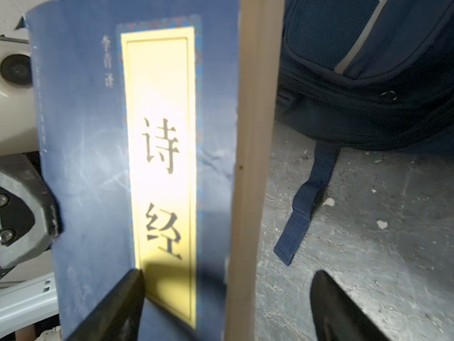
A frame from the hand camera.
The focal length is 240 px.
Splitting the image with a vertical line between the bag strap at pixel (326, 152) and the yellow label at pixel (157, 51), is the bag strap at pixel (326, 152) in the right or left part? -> right
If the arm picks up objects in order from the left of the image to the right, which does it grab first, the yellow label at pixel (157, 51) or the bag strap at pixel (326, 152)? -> the yellow label
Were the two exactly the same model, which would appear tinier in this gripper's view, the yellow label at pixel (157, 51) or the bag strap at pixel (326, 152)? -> the bag strap
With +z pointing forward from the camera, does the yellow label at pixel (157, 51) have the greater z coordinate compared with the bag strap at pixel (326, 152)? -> no
